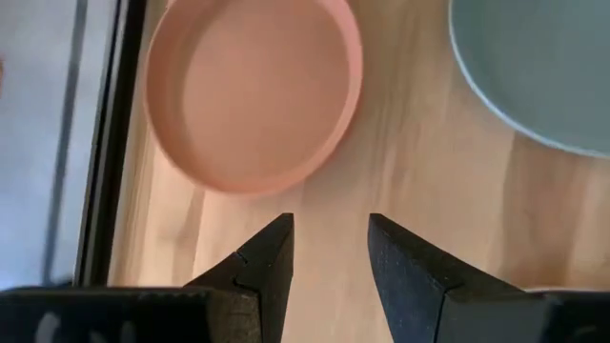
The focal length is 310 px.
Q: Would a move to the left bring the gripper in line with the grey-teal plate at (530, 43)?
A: No
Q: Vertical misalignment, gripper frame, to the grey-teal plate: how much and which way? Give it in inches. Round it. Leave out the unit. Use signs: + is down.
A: -3
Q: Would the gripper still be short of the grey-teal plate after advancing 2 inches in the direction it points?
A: Yes
